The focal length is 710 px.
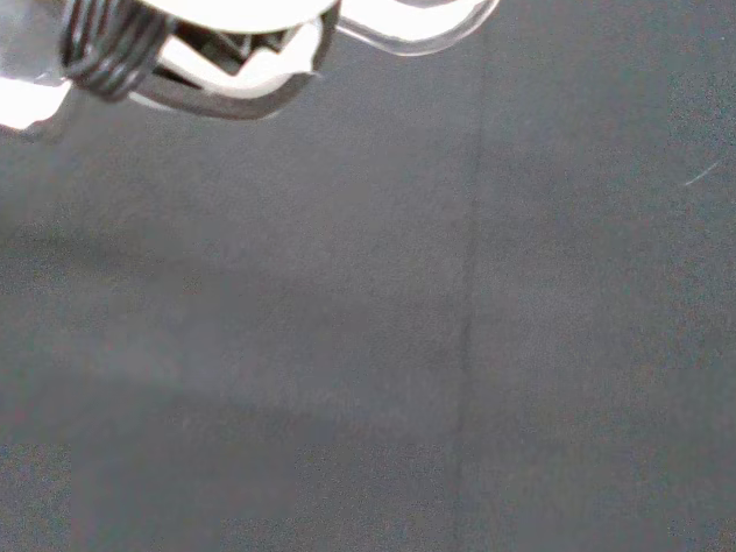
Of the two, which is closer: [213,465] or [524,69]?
[213,465]

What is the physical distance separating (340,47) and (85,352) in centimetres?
21.6

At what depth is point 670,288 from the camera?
1.174ft

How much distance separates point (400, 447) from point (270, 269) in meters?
0.099

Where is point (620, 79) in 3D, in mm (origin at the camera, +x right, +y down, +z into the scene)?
(149, -116, 424)

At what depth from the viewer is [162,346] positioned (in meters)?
0.301

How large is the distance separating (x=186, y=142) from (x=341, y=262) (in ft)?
0.325

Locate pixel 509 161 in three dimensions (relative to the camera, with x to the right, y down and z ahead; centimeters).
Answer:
(7.6, -6.2, 38.1)

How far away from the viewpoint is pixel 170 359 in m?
0.300

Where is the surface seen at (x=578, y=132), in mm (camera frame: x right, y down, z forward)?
(117, -80, 398)

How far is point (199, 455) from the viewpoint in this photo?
0.283 metres

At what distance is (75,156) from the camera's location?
33.9cm

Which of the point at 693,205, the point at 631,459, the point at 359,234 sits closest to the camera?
the point at 631,459

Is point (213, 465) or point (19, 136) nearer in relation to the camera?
point (213, 465)

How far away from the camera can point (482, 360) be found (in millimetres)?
322

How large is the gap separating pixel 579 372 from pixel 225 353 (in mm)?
160

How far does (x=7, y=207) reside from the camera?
32.0 cm

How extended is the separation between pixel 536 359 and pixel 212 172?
17.8cm

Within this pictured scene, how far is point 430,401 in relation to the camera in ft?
1.014

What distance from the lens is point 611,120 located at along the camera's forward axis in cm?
40.7

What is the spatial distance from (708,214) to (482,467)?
0.643 feet

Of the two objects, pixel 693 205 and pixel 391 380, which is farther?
pixel 693 205

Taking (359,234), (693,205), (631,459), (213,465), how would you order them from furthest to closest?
(693,205) > (359,234) > (631,459) > (213,465)
